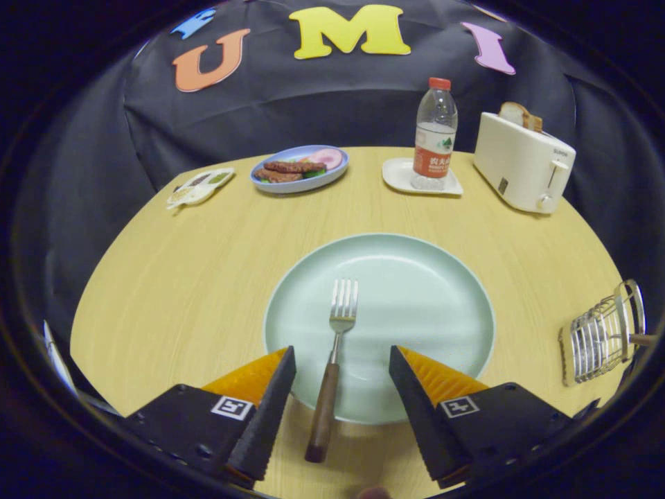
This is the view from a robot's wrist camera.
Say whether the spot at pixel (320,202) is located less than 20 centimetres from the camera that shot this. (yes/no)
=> No.
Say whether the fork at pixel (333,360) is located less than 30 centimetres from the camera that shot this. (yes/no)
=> Yes.
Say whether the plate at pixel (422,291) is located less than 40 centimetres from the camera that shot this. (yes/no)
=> Yes.
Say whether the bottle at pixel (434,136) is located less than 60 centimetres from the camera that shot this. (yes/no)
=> Yes.
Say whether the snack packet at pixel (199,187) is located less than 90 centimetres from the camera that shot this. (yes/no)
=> Yes.
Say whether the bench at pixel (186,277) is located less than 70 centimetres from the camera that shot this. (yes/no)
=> Yes.
